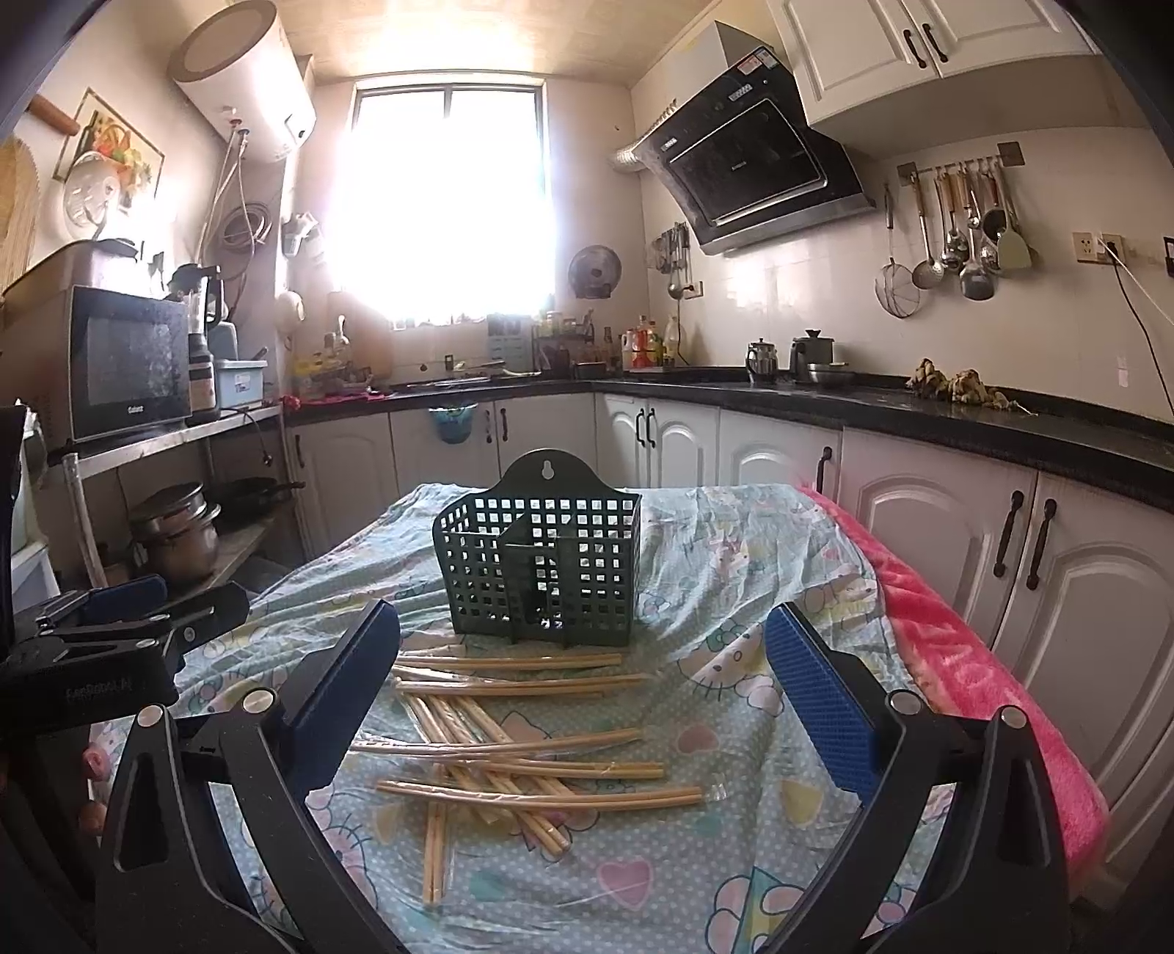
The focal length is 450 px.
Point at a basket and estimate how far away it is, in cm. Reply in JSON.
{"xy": [536, 555], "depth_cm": 36.5}
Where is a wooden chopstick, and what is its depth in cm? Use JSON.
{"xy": [654, 796], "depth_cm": 21.3}
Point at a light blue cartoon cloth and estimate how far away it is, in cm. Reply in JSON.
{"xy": [772, 836], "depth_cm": 17.3}
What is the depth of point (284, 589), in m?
0.475
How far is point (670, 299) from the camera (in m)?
2.152
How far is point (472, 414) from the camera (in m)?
1.635
